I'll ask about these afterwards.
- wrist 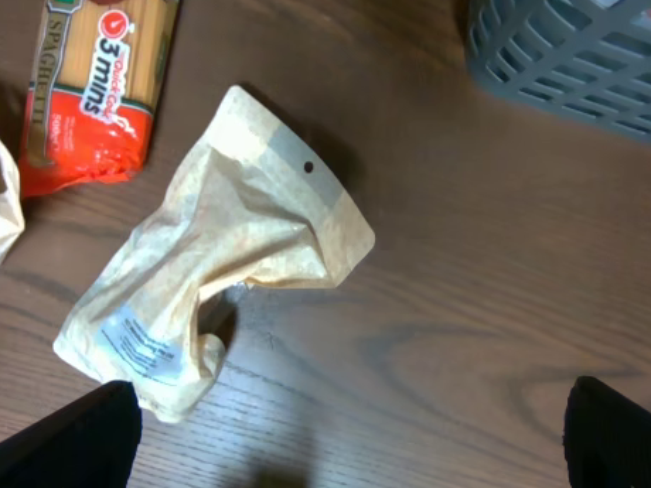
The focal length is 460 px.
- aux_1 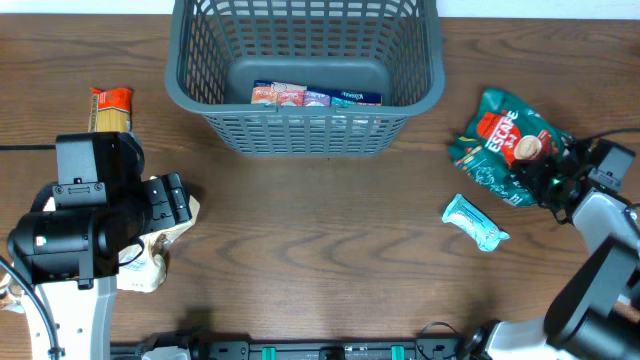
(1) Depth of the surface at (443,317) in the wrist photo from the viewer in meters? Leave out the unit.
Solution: 0.342
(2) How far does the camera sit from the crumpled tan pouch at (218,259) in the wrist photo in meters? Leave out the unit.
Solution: 0.287
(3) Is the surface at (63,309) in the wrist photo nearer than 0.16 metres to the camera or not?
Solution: No.
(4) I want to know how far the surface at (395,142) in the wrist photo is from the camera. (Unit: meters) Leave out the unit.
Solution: 0.341
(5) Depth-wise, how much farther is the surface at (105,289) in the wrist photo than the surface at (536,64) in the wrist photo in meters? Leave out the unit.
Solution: 0.067
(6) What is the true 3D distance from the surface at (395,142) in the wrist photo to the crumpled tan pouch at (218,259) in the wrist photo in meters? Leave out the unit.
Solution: 0.156
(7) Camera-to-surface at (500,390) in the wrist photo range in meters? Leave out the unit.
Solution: 0.344
